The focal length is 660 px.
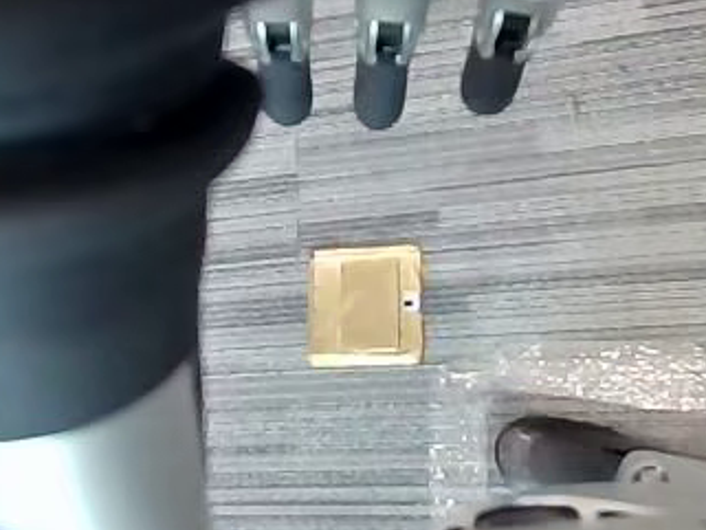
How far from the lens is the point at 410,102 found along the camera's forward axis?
0.66 m

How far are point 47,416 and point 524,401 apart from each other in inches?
22.74

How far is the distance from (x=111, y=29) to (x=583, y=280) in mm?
595

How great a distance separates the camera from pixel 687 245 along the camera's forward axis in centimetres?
57.1

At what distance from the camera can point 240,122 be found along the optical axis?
62 mm

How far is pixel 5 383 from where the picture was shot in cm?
5.8

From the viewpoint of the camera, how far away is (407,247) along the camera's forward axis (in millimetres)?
640

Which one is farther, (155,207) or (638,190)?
(638,190)

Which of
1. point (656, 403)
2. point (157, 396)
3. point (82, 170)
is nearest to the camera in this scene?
point (82, 170)

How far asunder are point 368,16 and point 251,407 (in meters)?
0.58

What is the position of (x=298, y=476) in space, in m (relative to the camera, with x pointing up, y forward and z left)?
(-0.197, 0.658, 0.051)

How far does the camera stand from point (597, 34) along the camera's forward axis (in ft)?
2.01

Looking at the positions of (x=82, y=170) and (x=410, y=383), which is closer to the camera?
(x=82, y=170)

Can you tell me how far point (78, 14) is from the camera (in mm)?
43

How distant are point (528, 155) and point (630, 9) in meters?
0.17

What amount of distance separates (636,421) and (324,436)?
281mm

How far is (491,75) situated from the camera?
0.560 feet

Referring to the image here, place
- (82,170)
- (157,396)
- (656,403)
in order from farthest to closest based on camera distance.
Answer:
(656,403), (157,396), (82,170)

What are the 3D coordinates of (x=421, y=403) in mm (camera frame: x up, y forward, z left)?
(-126, 627, -63)

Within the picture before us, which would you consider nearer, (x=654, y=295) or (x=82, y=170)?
(x=82, y=170)

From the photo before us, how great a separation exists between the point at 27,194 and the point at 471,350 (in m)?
0.59

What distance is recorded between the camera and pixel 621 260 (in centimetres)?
58.7

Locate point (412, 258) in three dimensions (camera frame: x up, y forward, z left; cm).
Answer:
(0.7, 63.2, -5.7)
